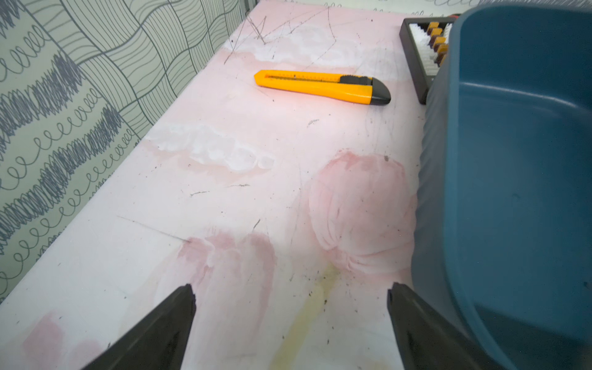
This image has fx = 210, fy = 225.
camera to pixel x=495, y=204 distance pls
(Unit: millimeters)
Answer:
157 mm.
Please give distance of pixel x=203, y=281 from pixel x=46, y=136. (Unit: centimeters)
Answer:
20.4 cm.
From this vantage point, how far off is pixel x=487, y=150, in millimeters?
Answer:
179 mm.
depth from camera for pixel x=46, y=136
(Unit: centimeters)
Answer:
19.6 cm.
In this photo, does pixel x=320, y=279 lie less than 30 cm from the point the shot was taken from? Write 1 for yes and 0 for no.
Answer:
1
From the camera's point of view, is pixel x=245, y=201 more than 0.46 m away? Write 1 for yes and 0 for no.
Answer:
0
